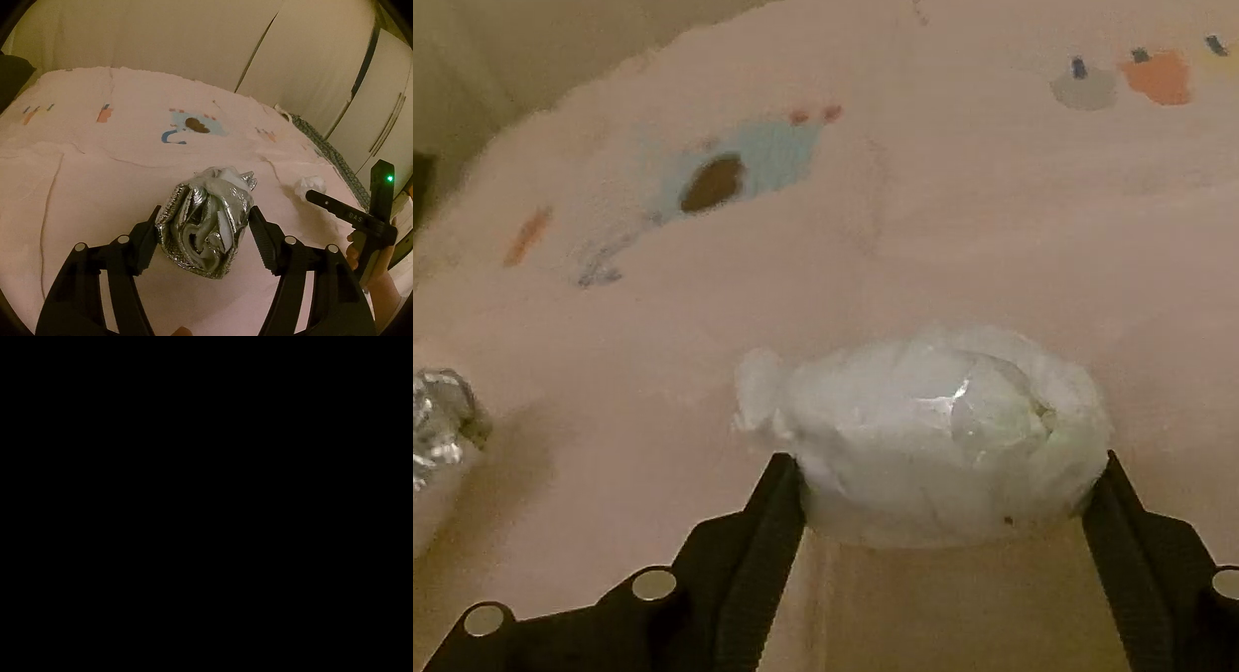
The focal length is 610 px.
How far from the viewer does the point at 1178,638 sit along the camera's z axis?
6.2 centimetres

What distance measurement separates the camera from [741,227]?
0.280 m

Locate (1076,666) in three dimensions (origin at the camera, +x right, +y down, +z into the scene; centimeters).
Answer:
(4.8, 6.8, 10.4)

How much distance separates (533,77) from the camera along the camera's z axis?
0.747m

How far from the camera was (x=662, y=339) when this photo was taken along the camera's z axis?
24.4 centimetres

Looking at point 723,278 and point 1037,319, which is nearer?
point 1037,319

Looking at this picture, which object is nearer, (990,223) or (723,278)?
(990,223)

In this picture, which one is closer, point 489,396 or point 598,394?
point 598,394

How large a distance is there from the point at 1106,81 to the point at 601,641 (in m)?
0.295

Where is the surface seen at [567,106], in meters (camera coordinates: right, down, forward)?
(-0.338, -0.282, 0.690)

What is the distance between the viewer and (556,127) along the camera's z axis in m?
0.630

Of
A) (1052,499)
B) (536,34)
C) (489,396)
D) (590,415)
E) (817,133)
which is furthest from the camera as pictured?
(536,34)

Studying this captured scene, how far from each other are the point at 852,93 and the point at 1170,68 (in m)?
0.183

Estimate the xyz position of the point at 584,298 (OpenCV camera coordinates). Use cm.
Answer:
(-12.7, -1.9, 30.3)

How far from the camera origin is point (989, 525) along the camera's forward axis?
0.324ft

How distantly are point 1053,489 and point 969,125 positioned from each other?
0.214m

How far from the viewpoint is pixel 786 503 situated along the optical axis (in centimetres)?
10.8

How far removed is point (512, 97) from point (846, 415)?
895 mm

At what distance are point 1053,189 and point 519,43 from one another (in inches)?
31.49

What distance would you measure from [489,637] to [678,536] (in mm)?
107

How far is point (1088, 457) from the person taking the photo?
3.73 inches

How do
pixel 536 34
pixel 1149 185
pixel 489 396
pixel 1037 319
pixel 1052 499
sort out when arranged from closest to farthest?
pixel 1052 499, pixel 1037 319, pixel 1149 185, pixel 489 396, pixel 536 34

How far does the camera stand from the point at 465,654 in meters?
0.064
